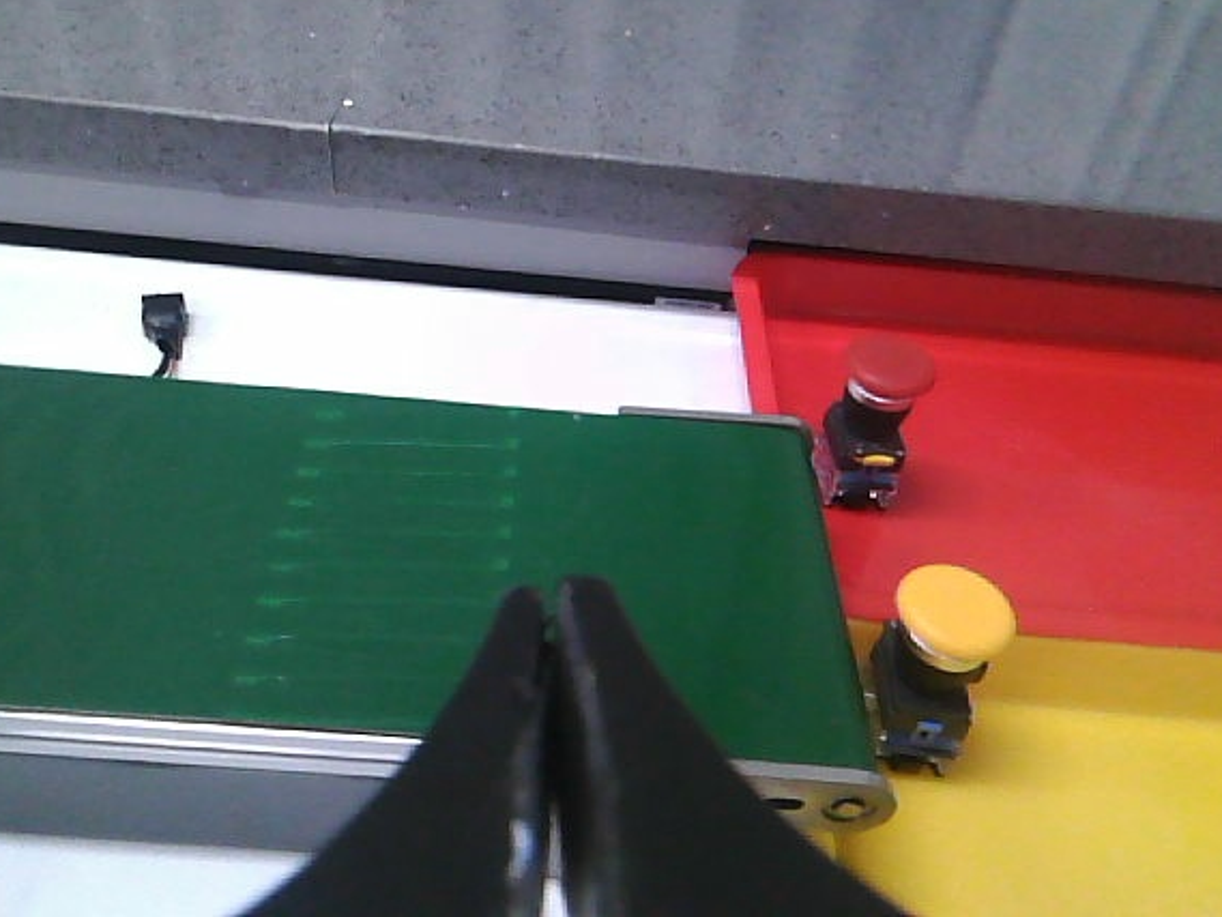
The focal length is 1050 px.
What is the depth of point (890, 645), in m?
0.38
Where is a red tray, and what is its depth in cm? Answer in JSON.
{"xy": [1074, 471], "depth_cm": 51.6}
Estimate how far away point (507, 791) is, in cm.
7.4
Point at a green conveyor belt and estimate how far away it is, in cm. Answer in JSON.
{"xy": [95, 542], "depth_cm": 35.5}
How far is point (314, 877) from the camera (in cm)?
6.4
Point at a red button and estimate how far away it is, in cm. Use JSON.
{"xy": [892, 368], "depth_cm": 44.7}
